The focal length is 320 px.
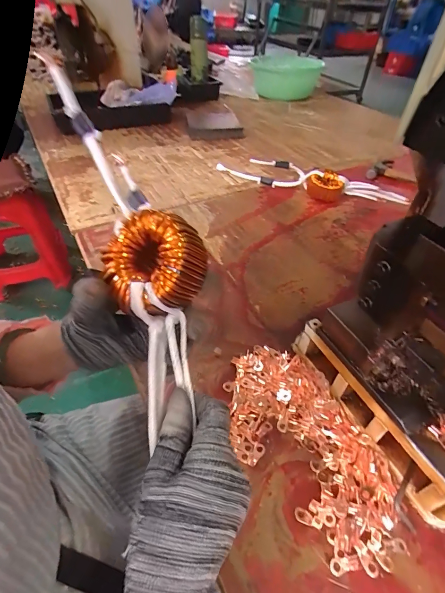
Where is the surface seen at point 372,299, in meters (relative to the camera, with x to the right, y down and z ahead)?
(0.133, 0.003, 0.288)

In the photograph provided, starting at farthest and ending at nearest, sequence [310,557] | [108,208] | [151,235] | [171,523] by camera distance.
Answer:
1. [108,208]
2. [310,557]
3. [151,235]
4. [171,523]

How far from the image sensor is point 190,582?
178 mm

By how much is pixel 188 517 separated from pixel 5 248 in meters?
1.782

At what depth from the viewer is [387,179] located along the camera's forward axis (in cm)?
80.1

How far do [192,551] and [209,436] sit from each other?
6.0cm

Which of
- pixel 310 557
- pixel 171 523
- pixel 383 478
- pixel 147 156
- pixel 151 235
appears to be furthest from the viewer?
pixel 147 156

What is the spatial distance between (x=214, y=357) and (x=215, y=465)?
23.0 cm

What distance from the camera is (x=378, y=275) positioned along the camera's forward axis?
0.270 m

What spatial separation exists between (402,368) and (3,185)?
4.765ft

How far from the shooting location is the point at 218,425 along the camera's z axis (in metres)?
0.218

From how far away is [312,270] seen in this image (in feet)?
1.850

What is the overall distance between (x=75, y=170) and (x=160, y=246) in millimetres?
688

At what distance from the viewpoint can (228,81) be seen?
1.375m

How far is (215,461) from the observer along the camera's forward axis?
0.196 m

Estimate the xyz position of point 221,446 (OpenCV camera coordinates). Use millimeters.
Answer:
(0, 95, 205)

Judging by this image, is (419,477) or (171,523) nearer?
(171,523)

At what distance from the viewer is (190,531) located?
7.17 inches

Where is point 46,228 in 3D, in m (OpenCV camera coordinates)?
(-0.733, -0.282, 1.349)

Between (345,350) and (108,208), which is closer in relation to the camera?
(345,350)

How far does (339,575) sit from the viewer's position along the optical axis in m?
0.273

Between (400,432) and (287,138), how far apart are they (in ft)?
2.979

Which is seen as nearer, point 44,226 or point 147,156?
point 147,156
